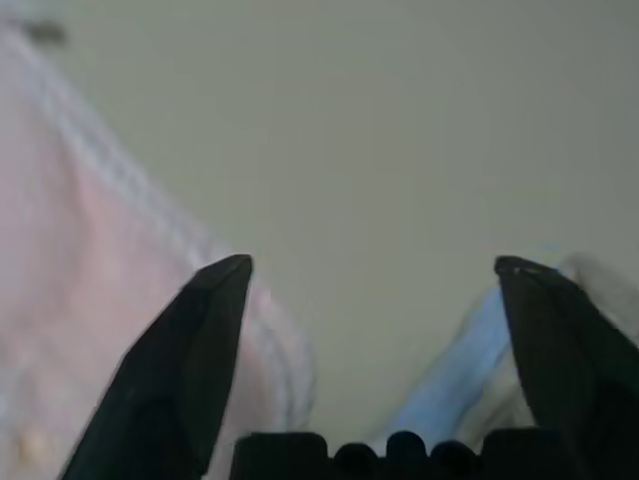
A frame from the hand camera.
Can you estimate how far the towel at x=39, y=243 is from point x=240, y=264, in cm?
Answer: My estimate is 10.4 cm.
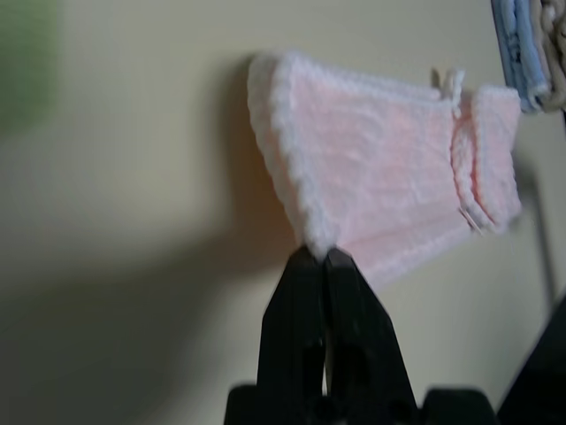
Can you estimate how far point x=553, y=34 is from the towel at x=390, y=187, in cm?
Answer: My estimate is 41.7 cm.
